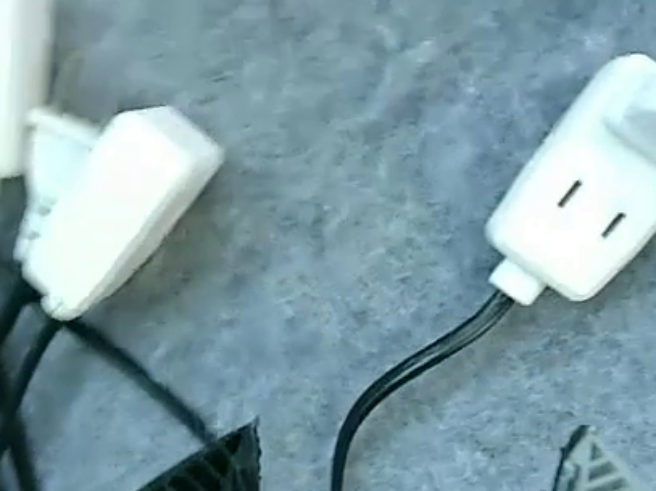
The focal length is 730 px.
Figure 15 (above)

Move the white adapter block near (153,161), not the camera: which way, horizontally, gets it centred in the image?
Right.

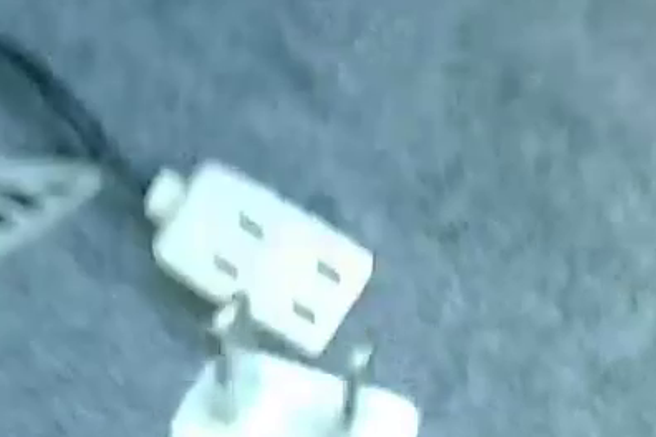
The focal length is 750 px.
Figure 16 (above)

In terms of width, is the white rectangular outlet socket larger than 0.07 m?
No.

